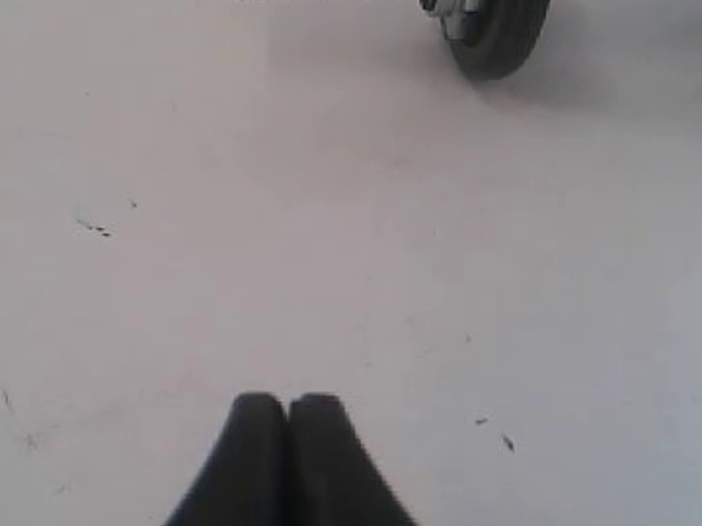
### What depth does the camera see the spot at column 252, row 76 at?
0.376 m

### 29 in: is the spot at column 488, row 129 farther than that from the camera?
no

